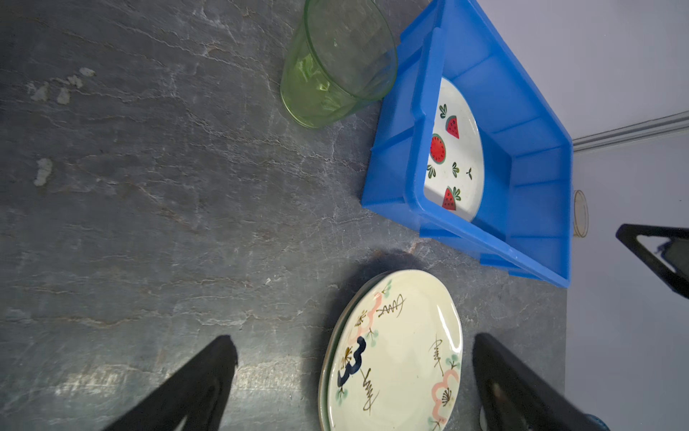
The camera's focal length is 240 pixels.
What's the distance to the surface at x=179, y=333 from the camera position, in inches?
~7.3 in
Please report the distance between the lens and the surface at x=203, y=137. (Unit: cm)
~20.4 cm
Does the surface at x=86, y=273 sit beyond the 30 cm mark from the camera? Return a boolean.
False
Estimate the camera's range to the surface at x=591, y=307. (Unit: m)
~0.610 m
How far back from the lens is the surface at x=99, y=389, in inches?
~6.4 in
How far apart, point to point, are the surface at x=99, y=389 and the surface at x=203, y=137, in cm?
~18.0 cm
